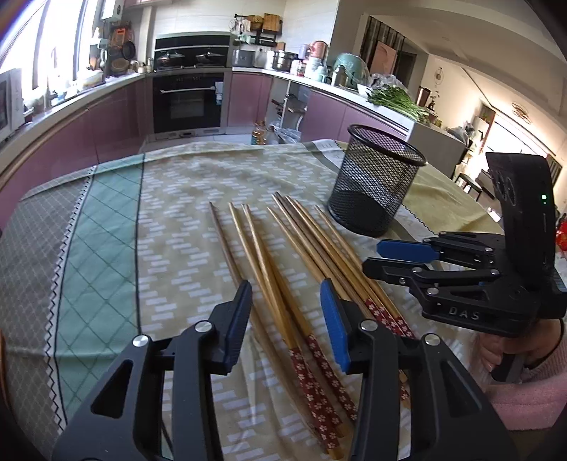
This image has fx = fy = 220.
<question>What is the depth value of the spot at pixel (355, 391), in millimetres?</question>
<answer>approx. 106 millimetres</answer>
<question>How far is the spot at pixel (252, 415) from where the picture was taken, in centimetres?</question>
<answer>approx. 9 centimetres</answer>
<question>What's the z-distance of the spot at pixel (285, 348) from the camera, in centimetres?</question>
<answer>approx. 12 centimetres</answer>
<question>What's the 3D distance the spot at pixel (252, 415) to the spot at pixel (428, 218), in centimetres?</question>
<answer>approx. 33 centimetres</answer>
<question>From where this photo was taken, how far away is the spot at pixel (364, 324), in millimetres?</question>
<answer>approx. 74 millimetres</answer>
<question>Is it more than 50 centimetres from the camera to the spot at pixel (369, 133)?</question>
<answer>no</answer>
